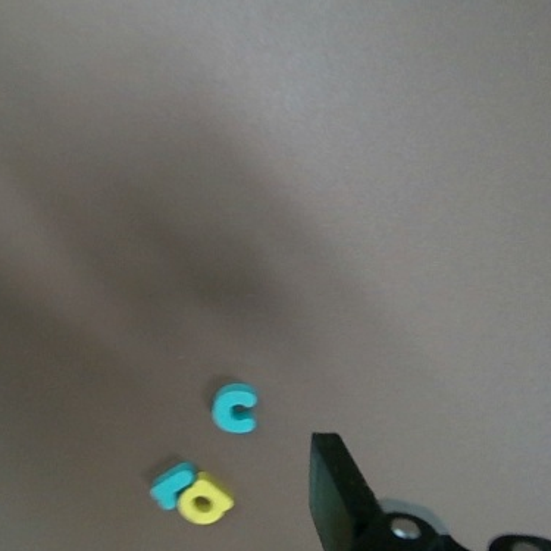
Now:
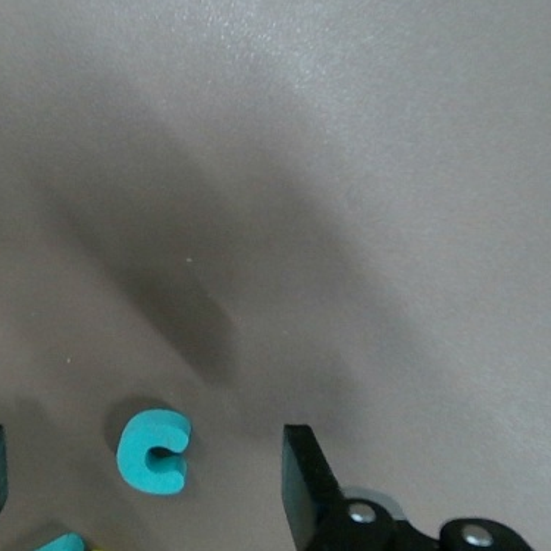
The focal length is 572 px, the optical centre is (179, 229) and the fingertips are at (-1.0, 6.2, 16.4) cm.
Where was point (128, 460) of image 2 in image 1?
[219, 414]
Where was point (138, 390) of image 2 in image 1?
[222, 371]
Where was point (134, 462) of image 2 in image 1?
[223, 414]
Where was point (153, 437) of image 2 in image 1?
[234, 399]
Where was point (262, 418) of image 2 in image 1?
[300, 386]
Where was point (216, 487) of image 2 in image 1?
[274, 428]
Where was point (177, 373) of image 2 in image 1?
[245, 360]
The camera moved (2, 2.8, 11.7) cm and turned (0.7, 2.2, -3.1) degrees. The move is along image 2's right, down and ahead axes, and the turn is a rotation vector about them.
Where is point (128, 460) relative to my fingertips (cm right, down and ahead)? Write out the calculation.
Match in image 1: (219, 414)
Lens distortion: small
With the camera's turn undone = (219, 414) rotated by (-0.7, -2.2, 3.1) degrees = (187, 423)
Shift in x = 187 − 128 = 59 px
Pixels from centre = 187 − 179 = 8 px
Depth = (focal length × move right − pixels from centre × move ahead) / shift = (572 × 2 − 8 × 11.7) / 59 = (1144 − 93.6) / 59 = 1050.4 / 59 = 17.8 cm
Right of the camera = (x − centre x) × depth / focal length = (128 − 179) × 17.8 / 572 = -1.6 cm
Down from the camera = (y − centre y) × depth / focal length = (460 − 229) × 17.8 / 572 = 7.2 cm
Offset = (right, down, depth) − fingertips = (-1.6, 7.2, 17.8) − (-1.0, 6.2, 16.4) = (-0.6, 1.0, 1.4) cm
Between the fingers? maybe
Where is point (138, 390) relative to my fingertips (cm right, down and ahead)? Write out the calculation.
Match in image 1: (222, 371)
Lens distortion: small
With the camera's turn undone = (222, 371) rotated by (-0.7, -2.2, 3.1) degrees = (192, 380)
Shift in x = 192 − 138 = 54 px
Pixels from centre = 192 − 179 = 13 px
Depth = (focal length × move right − pixels from centre × move ahead) / shift = (572 × 2 − 13 × 11.7) / 54 = (1144 − 152.1) / 54 = 991.9 / 54 = 18.4 cm
Right of the camera = (x − centre x) × depth / focal length = (138 − 179) × 18.4 / 572 = -1.3 cm
Down from the camera = (y − centre y) × depth / focal length = (390 − 229) × 18.4 / 572 = 5.2 cm
Offset = (right, down, depth) − fingertips = (-1.3, 5.2, 18.4) − (-1.0, 6.2, 16.4) = (-0.3, -1.0, 2.0) cm
Between the fingers? no
